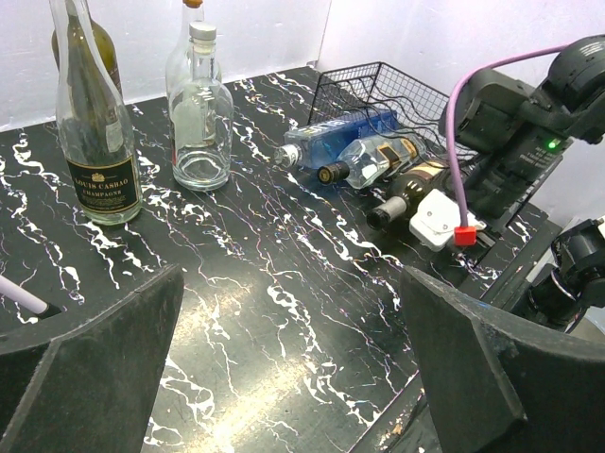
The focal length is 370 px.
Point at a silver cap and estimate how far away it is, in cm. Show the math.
Pixel: (286, 156)
Opposite edges: (274, 155), (300, 155)
Span in the image = 300 - 274 = 26 px
Real span ~ 4.3 cm
Depth = focal length * real span / span in the image = 370 * 4.3 / 26 = 61.2 cm
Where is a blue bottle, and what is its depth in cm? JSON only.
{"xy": [314, 146], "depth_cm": 60.7}
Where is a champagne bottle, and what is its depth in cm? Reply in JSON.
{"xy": [106, 41], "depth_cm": 48.6}
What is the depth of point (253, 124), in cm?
76.6
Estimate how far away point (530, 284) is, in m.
0.578
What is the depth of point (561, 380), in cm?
6.1
